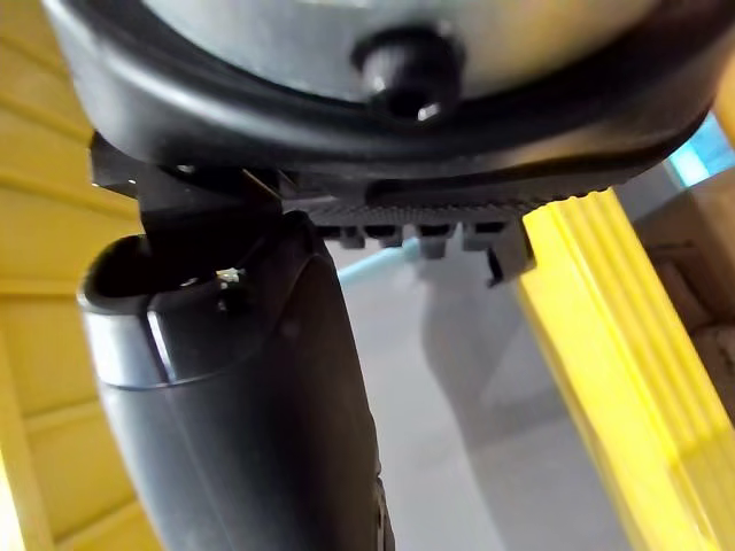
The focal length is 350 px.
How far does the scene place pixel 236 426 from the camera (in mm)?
60

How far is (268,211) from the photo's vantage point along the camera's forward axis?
0.220 feet

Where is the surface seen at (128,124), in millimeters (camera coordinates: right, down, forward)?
(-43, -27, 61)

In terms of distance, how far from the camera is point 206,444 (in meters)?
0.06

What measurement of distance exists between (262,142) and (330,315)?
38mm

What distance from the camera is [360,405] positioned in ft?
0.28

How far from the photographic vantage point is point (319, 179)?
6.4cm

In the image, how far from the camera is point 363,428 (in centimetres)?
8.8

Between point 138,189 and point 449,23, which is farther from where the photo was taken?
point 138,189

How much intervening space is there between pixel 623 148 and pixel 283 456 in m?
0.08

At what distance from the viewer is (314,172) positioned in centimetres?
6.1

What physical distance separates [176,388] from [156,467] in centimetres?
1.8

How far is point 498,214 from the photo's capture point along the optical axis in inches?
3.18

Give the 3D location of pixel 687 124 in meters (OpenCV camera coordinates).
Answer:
(0.057, -0.029, 0.063)

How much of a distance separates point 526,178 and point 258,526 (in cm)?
8.5

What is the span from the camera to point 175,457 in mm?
62

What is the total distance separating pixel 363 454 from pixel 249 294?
0.05 meters

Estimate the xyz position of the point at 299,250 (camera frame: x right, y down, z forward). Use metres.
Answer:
(-0.015, -0.006, 0.068)

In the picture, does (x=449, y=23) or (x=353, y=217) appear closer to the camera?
(x=449, y=23)
